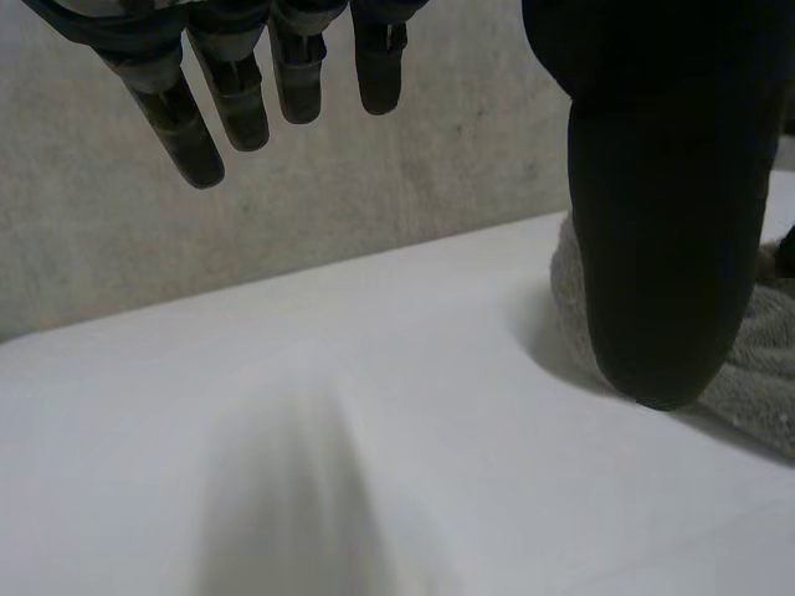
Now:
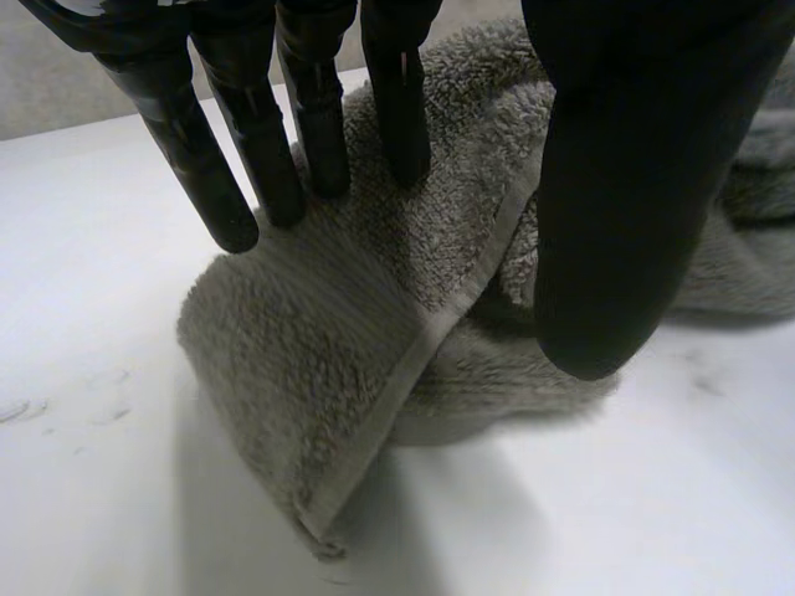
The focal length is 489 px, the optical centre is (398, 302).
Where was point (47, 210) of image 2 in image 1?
[112, 443]
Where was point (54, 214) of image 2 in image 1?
[118, 451]
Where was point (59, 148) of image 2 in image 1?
[125, 340]
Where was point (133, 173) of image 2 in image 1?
[202, 389]
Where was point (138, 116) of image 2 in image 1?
[204, 298]
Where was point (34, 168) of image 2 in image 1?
[100, 369]
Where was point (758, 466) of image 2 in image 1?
out of view
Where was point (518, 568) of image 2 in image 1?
out of view
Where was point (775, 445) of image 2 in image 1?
out of view
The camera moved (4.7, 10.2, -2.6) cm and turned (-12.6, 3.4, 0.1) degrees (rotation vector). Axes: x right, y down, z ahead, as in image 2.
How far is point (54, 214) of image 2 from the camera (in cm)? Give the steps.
Same point in image 1: (118, 451)
Lens distortion: small
With the camera's turn undone = (118, 451) rotated by (12.6, -3.4, -0.1) degrees = (91, 343)
Parallax in y = 343 - 214 = 129 px
Pixels from centre = 343 - 302 = 41 px
Depth = (focal length * move down - pixels from centre * move ahead) / parallax = (489 * 10.2 - 41 * (-2.6)) / 129 = (4987.8 - (-106.6)) / 129 = 5094.4 / 129 = 39.5 cm
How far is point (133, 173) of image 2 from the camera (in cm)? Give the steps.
Same point in image 1: (202, 389)
Lens distortion: small
With the camera's turn undone = (202, 389) rotated by (12.6, -3.4, -0.1) degrees = (171, 282)
Parallax in y = 282 - 173 = 109 px
Pixels from centre = 282 - 302 = -20 px
Depth = (focal length * move down - pixels from centre * move ahead) / parallax = (489 * 10.2 - (-20) * (-2.6)) / 109 = (4987.8 - 52) / 109 = 4935.8 / 109 = 45.3 cm
